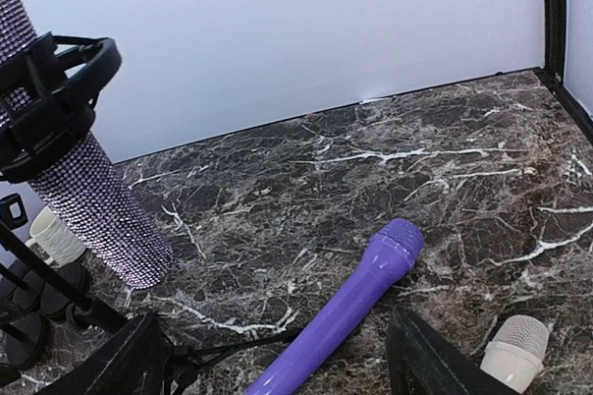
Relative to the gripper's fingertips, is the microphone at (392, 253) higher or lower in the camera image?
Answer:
higher
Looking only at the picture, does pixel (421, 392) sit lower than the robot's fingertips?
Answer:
yes
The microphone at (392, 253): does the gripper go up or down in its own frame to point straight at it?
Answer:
down
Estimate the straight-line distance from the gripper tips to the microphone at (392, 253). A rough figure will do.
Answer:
21 cm
